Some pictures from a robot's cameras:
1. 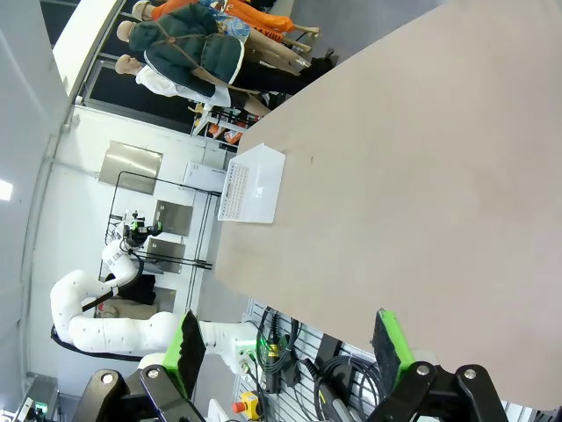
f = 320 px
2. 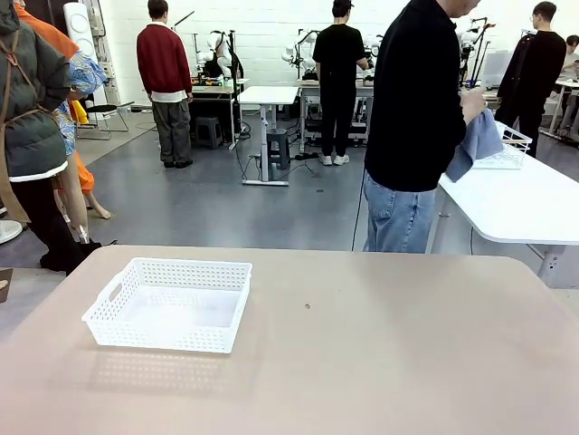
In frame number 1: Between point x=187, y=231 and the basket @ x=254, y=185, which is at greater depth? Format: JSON {"estimate": "point x=187, y=231"}
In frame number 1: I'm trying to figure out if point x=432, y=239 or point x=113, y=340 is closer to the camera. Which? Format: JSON {"estimate": "point x=432, y=239"}
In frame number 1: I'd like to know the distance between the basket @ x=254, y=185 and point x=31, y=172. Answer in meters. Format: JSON {"estimate_m": 3.26}
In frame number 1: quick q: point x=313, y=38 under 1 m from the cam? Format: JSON {"estimate": false}
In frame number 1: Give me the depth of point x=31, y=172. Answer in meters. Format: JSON {"estimate_m": 2.76}
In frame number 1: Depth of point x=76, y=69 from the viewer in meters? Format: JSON {"estimate_m": 3.09}
